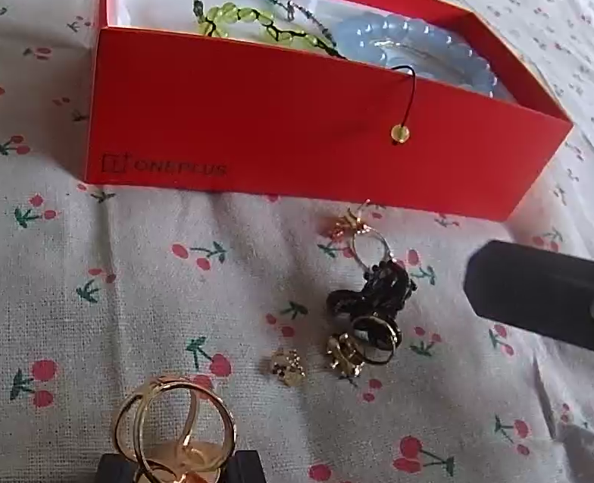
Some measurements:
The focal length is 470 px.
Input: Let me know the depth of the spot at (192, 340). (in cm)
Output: 14.8
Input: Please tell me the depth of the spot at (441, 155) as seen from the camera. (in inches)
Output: 7.9
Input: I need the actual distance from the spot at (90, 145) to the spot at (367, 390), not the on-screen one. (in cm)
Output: 11.2
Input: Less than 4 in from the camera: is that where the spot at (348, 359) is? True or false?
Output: false
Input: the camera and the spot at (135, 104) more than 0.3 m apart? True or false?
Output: false
